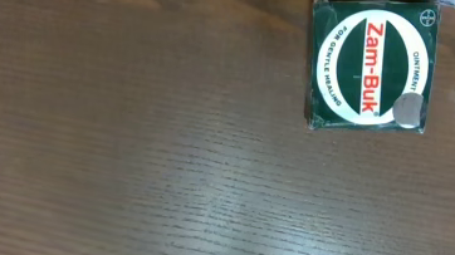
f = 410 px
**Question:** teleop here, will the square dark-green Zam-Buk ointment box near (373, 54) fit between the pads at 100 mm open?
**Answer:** Yes.

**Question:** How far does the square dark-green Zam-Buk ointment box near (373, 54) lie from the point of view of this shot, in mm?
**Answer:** About 200 mm.

